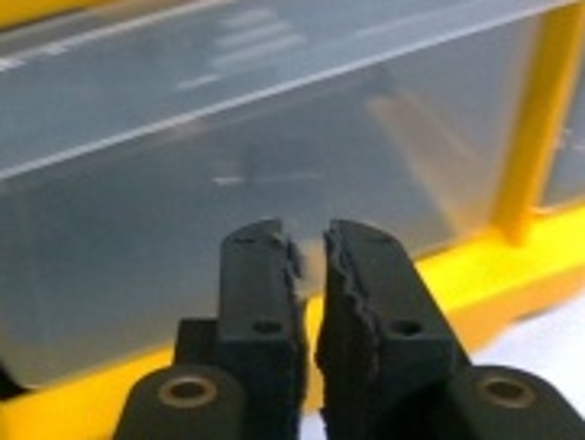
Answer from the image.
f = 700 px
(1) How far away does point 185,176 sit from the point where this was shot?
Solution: around 11.6 cm
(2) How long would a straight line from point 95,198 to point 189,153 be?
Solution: around 1.7 cm
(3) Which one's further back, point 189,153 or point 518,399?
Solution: point 189,153
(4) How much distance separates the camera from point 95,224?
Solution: around 11.5 cm
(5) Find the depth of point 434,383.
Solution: around 7.7 cm
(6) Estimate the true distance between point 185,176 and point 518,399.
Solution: around 6.5 cm
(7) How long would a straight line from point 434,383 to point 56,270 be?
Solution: around 7.1 cm
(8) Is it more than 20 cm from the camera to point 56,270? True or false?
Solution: false
